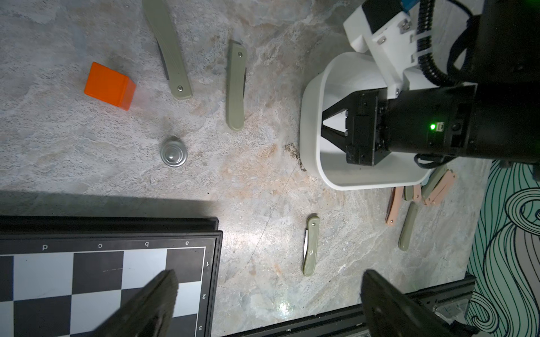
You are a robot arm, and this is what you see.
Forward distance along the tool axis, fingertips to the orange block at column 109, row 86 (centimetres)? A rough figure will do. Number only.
13
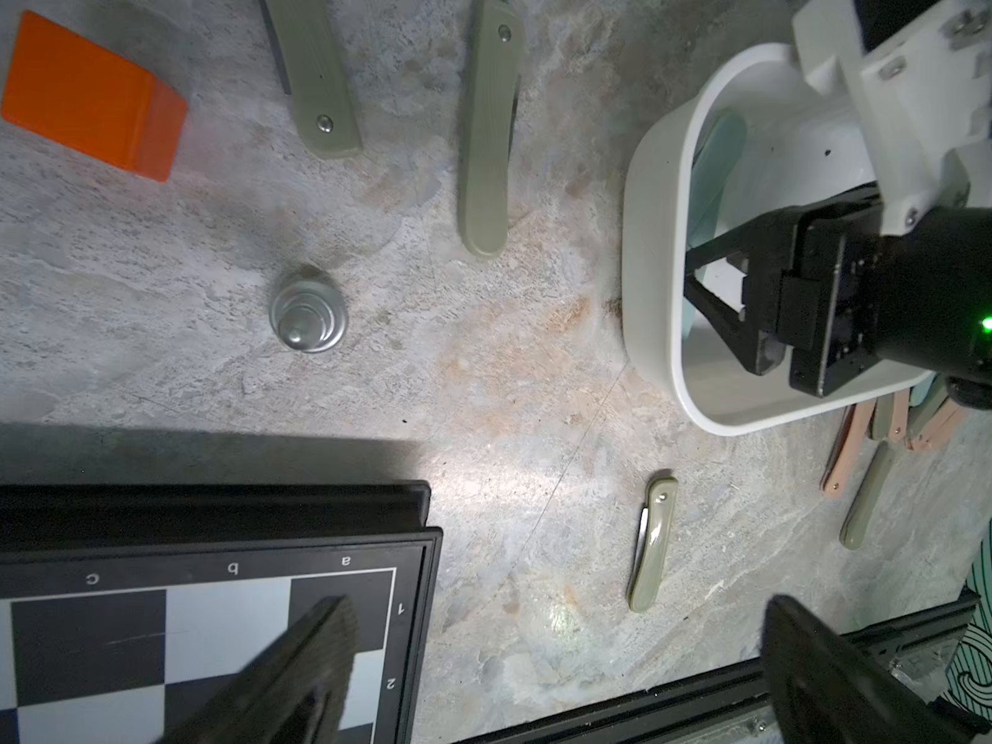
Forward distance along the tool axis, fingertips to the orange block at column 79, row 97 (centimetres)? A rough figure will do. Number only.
8
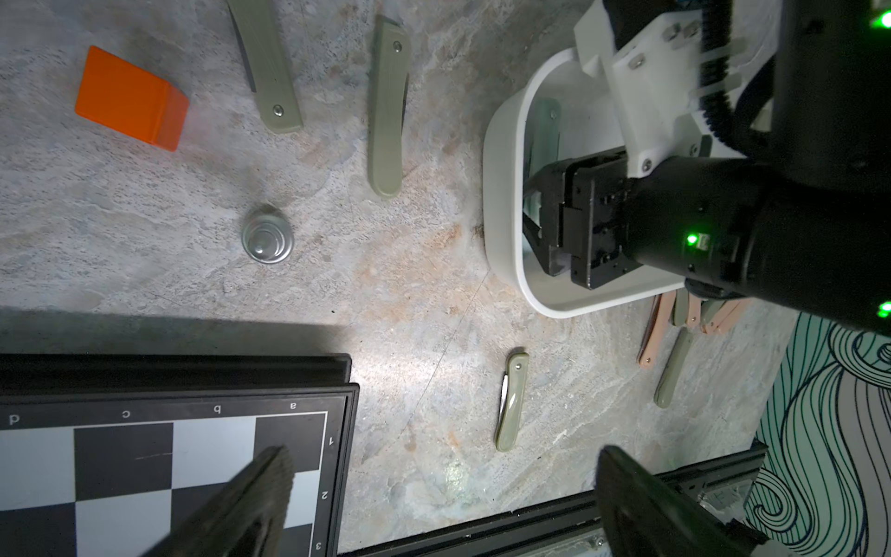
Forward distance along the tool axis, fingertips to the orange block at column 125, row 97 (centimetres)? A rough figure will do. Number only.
10
